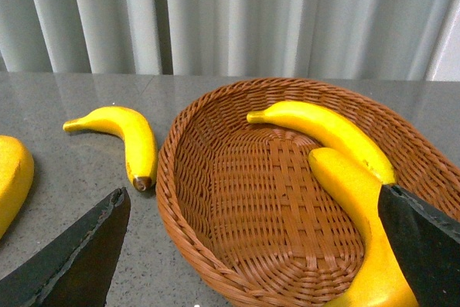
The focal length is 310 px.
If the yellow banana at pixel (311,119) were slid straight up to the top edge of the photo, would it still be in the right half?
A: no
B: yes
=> B
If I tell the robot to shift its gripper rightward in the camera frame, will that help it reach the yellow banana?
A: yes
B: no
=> A
